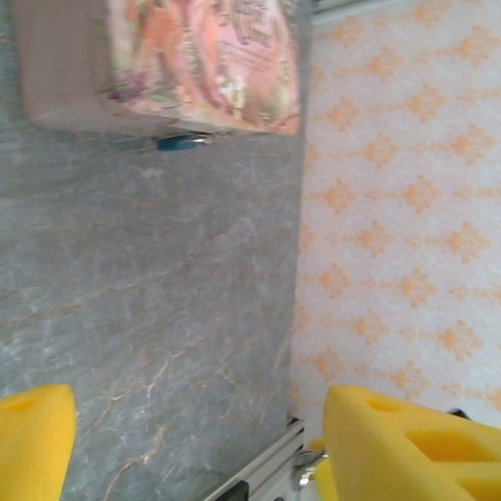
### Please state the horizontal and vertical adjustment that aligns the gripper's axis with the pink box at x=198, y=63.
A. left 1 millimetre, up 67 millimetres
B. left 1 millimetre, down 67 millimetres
A

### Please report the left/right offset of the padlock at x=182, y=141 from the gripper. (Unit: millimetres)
left 14 millimetres

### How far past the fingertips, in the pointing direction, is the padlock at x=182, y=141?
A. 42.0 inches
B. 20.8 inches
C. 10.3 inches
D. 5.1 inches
C

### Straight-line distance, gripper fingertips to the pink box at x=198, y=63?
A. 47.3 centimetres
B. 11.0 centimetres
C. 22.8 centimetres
C

